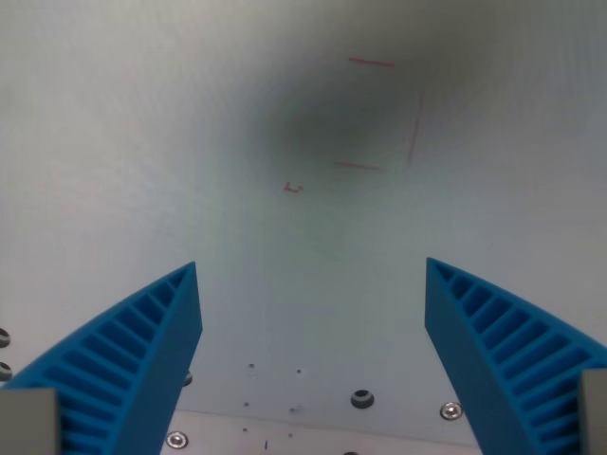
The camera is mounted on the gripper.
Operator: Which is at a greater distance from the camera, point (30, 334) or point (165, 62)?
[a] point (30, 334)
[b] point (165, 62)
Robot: [a] point (30, 334)
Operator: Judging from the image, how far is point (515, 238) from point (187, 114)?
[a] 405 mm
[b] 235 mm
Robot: [b] 235 mm
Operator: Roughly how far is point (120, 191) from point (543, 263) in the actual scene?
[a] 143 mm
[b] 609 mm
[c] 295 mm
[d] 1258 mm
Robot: [c] 295 mm
